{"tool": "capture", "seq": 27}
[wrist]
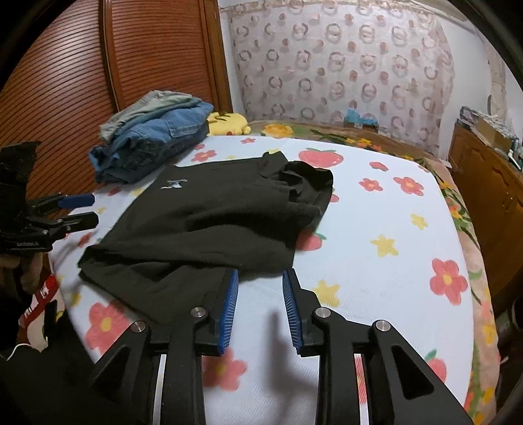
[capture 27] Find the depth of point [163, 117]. 37.1 cm
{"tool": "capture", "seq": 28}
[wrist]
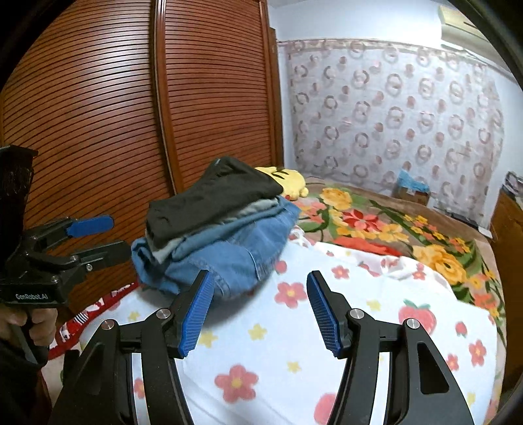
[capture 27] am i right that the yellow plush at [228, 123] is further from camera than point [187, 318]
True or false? True
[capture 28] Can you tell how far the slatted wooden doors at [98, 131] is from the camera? 49.1 cm
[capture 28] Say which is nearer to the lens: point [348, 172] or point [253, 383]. Point [253, 383]
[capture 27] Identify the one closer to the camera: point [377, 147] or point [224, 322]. Point [224, 322]
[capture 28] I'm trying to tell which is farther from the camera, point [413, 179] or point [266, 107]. Point [413, 179]
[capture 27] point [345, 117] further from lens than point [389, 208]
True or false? True
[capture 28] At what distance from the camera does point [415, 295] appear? 27.2 cm
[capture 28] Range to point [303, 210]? 101.1 cm
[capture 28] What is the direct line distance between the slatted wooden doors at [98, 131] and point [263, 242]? 67.5 cm
